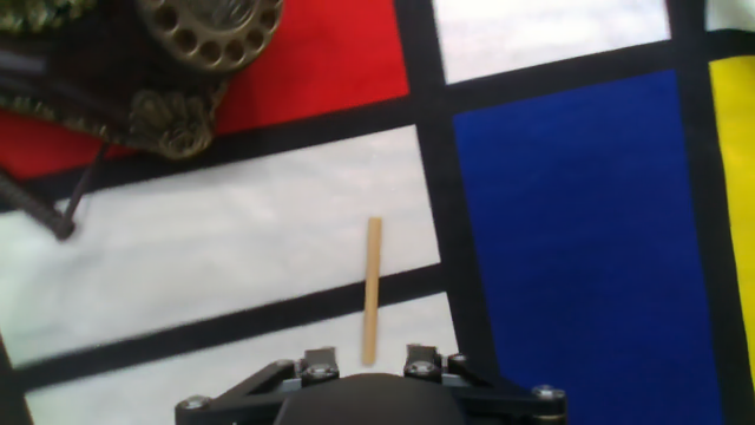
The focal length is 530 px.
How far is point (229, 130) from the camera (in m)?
0.352
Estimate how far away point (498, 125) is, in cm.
36.5
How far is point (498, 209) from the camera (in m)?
0.370
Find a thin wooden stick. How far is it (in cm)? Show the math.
Pixel: (375, 223)
Endpoints: (368, 365), (375, 218)
Span in pixels = sqrt((375 - 368)^2 + (365 - 218)^2) = 147 px
True span: about 10.3 cm
Depth = focal length * true span / span in pixels = 530 * 10.3 / 147 = 37.1 cm
